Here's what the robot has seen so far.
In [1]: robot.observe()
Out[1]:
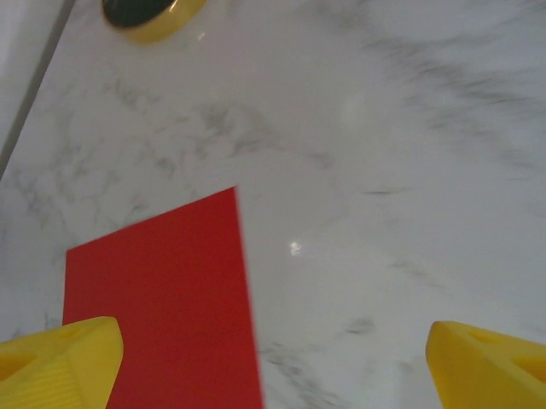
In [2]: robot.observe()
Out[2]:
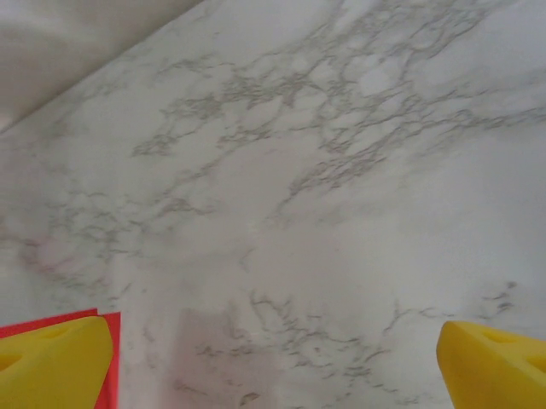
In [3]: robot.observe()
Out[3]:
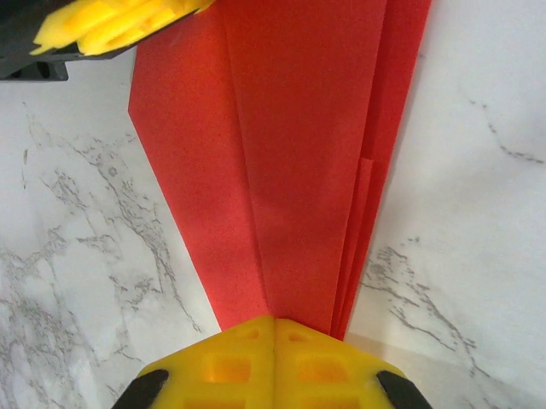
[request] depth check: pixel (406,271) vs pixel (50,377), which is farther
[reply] pixel (50,377)
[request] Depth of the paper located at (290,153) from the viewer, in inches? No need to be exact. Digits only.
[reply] 3
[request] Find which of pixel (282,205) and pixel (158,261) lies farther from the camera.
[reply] pixel (158,261)
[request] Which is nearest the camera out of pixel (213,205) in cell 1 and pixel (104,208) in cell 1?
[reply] pixel (213,205) in cell 1
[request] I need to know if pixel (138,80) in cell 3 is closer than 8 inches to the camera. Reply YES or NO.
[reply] YES.
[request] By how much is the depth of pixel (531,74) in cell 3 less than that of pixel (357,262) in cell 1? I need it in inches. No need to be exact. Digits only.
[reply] 5
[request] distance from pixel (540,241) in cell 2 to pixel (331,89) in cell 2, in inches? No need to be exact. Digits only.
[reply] 6
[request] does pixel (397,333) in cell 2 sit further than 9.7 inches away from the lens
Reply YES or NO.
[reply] NO.
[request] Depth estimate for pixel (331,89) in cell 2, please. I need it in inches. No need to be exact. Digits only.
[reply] 10
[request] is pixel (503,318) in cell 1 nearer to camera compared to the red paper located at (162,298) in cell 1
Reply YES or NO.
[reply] YES.
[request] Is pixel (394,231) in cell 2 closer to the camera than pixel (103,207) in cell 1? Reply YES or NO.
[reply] YES.
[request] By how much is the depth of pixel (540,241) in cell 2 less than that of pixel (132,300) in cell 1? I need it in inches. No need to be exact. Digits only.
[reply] 4
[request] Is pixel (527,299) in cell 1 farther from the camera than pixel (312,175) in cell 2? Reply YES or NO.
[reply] NO.
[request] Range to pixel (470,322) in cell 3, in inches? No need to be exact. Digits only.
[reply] 3
